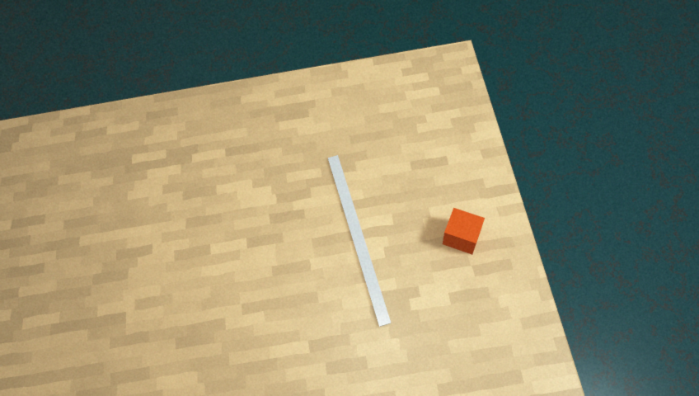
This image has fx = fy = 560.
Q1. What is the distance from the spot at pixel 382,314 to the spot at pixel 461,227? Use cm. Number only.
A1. 15.5

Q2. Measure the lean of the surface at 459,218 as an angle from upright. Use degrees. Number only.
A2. 90

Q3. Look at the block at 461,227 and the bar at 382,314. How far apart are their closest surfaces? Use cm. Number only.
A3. 10.1

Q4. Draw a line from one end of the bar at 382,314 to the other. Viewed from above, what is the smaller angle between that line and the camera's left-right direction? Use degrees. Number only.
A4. 74

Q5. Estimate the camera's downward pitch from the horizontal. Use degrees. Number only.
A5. 63

